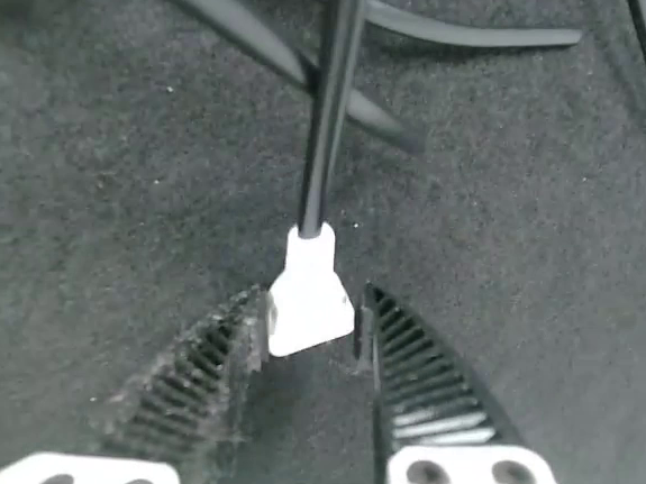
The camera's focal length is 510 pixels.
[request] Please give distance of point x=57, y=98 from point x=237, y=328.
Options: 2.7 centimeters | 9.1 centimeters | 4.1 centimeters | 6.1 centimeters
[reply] 6.1 centimeters
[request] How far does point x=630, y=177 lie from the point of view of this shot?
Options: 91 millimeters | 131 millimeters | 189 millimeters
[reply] 189 millimeters
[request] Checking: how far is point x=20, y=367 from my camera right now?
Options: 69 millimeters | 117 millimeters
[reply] 117 millimeters
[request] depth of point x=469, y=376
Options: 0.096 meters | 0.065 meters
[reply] 0.096 meters
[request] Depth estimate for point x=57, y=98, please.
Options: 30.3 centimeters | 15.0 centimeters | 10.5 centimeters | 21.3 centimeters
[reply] 10.5 centimeters
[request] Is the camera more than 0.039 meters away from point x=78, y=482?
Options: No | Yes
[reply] Yes
